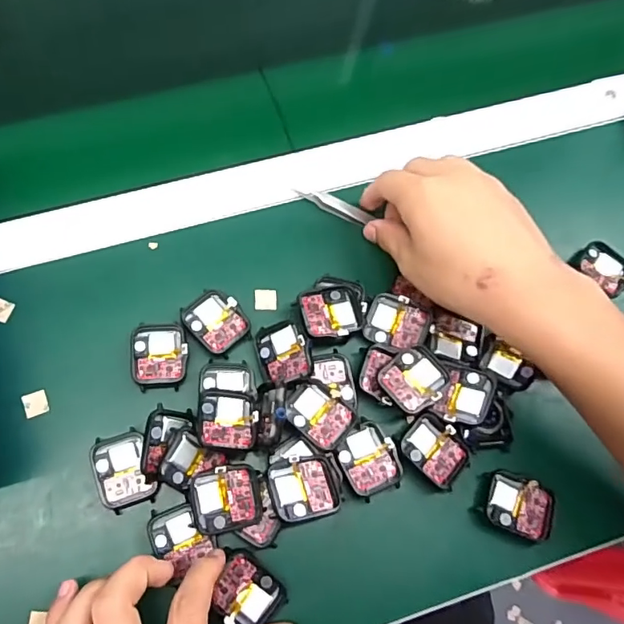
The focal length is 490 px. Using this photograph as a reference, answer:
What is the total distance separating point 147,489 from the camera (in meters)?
0.294

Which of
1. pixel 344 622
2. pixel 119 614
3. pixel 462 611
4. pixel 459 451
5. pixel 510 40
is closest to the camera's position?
pixel 119 614

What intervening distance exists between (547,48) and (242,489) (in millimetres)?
550

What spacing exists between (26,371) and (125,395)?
0.236ft

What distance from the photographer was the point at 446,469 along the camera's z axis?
340 mm

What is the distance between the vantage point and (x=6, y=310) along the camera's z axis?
1.051 ft

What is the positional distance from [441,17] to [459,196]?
3.439 feet

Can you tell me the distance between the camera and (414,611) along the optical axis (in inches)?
12.18

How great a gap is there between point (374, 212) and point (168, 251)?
16.2 centimetres

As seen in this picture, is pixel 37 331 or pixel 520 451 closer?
pixel 37 331

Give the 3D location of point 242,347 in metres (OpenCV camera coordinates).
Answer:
(-0.052, 0.027, 0.345)

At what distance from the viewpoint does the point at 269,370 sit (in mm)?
342

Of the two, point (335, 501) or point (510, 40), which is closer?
point (335, 501)

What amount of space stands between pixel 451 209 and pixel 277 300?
12.8 centimetres

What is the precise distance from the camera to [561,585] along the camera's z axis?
101.1 cm

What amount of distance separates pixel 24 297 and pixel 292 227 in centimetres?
20.8

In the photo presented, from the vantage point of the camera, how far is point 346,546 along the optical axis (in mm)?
316

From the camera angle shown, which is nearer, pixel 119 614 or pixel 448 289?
pixel 119 614

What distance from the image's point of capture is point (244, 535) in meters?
0.295

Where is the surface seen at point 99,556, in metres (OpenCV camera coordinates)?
(-0.131, 0.152, 0.277)

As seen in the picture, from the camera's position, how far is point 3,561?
264mm

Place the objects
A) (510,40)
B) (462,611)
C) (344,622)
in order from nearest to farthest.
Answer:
(344,622) < (462,611) < (510,40)

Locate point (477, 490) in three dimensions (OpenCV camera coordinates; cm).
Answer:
(10.5, 12.1, 34.7)
